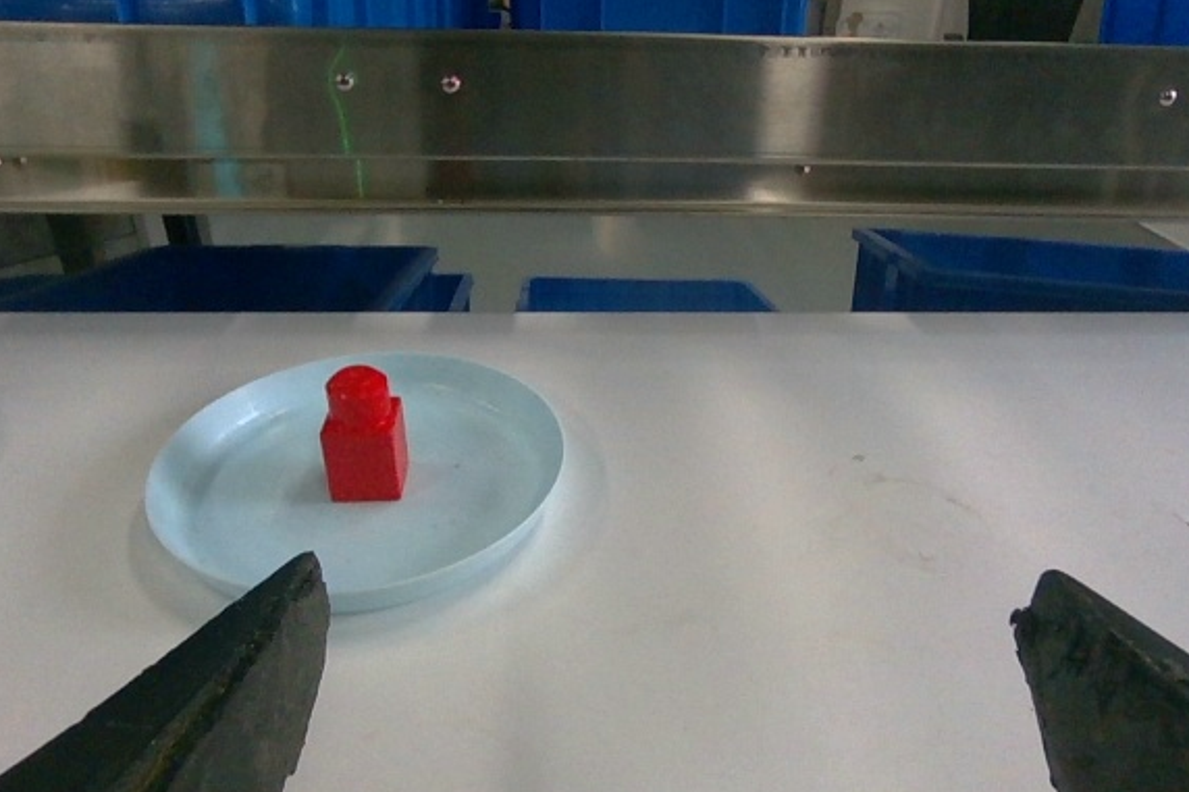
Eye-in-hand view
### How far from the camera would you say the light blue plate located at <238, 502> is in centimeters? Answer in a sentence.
By my estimate, the light blue plate located at <238, 502> is 37.0 cm from the camera.

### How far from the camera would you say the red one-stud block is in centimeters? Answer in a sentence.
By my estimate, the red one-stud block is 35.5 cm from the camera.

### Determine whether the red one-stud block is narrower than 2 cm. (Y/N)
N

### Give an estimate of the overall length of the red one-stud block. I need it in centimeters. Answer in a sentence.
Tip to tip, the red one-stud block measures about 6.0 cm.

